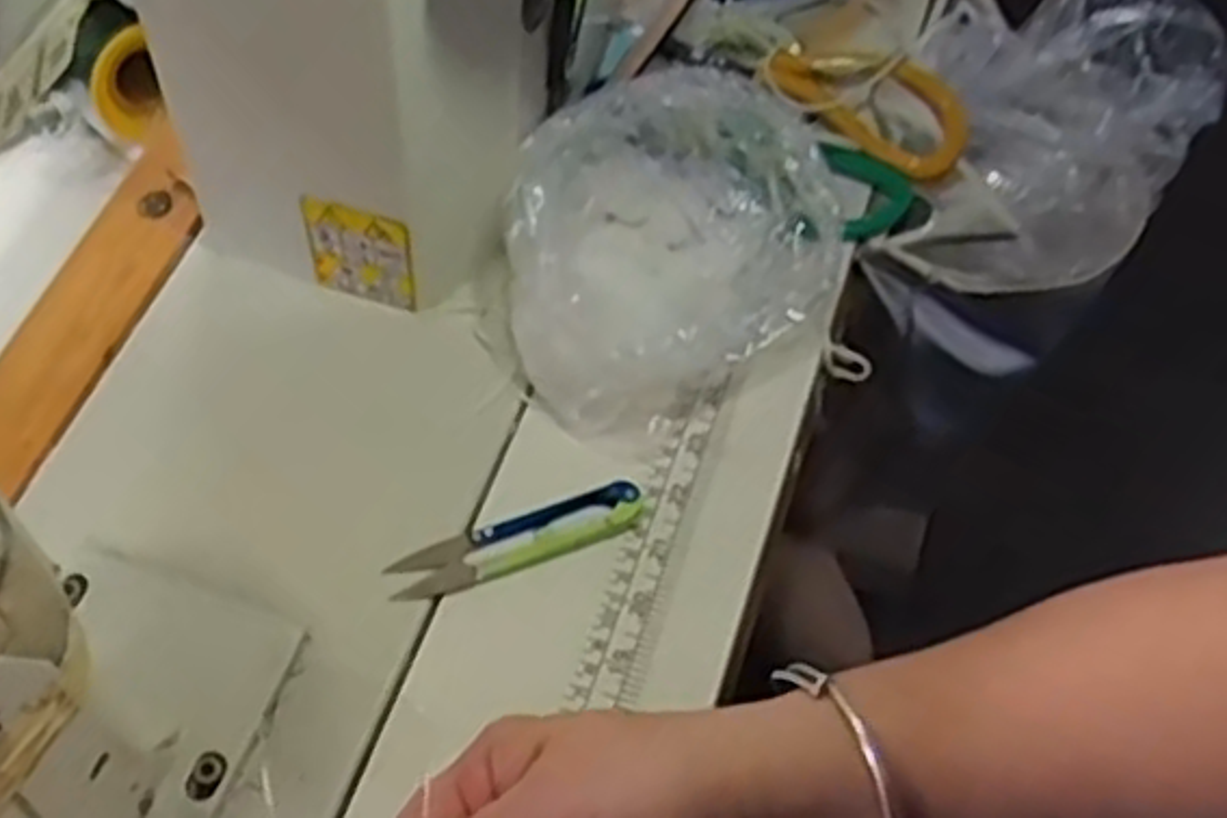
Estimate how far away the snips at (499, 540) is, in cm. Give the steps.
Endpoints: (390, 597), (645, 508)
True size ~ 10.7 cm
Apparent size = sqrt((645 - 390)**2 + (597 - 508)**2) = 270 px
Focal length ~ 1300 px
Depth = focal length * true size / apparent size = 1300 * 10.7 / 270 = 51.5 cm
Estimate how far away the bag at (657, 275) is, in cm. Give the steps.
Endpoints: (659, 69), (659, 424)
True size ~ 14.8 cm
Apparent size = 424 - 69 = 355 px
Depth = focal length * true size / apparent size = 1300 * 14.8 / 355 = 54.2 cm
